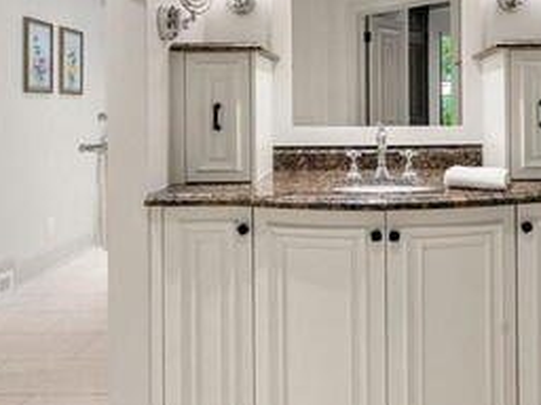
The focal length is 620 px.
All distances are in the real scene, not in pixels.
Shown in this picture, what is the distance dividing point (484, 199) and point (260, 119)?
88 cm

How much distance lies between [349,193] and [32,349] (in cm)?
212

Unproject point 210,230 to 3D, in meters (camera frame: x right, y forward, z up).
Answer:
(-0.17, 1.92, -0.07)

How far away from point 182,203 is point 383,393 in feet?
2.63

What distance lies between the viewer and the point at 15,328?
366 centimetres

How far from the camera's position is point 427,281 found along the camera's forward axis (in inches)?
69.8

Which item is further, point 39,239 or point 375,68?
point 39,239

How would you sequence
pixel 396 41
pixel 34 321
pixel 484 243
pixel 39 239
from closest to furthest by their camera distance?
pixel 484 243 < pixel 396 41 < pixel 34 321 < pixel 39 239

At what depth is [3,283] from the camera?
4211mm

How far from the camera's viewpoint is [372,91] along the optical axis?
252cm

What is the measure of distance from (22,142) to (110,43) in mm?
2672

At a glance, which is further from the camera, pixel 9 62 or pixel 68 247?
pixel 68 247

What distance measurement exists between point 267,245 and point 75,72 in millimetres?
3647

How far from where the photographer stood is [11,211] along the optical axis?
4.29 metres

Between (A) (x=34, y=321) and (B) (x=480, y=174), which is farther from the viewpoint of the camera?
(A) (x=34, y=321)

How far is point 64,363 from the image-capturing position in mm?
3150

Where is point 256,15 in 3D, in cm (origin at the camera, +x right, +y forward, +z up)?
(-5, 251, 78)

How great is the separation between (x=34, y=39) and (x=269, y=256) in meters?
3.22

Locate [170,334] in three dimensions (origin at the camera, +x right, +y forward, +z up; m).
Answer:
(-0.28, 1.98, -0.38)

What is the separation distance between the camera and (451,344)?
180 centimetres

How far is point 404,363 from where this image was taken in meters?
1.81

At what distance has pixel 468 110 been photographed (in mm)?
2419

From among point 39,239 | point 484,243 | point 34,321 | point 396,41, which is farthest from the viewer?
point 39,239
